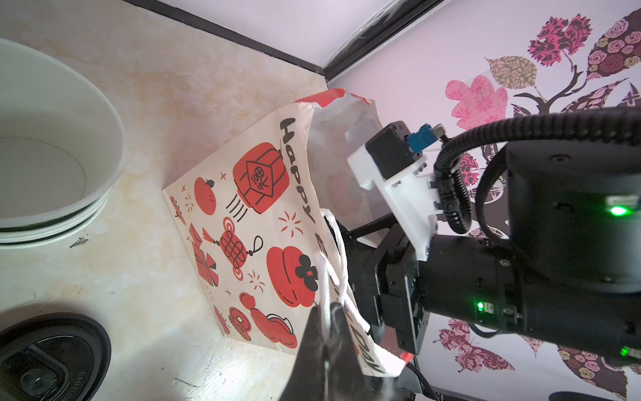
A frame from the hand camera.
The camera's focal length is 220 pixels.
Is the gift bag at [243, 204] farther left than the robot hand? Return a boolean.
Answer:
True
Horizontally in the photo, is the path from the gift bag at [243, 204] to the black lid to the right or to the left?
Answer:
Left
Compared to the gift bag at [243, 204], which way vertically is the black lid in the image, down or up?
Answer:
Down
